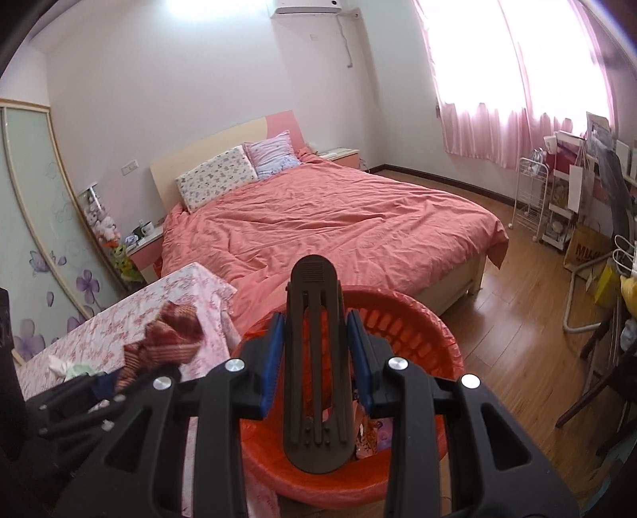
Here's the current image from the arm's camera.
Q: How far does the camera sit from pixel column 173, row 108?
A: Roughly 164.8 cm
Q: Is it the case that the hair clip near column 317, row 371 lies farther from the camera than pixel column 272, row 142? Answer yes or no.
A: No
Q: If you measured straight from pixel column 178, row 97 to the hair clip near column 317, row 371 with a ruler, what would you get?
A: Roughly 252.0 cm
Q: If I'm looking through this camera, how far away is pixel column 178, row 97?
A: Roughly 162.3 cm
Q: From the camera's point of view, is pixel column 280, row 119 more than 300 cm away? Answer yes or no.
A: No
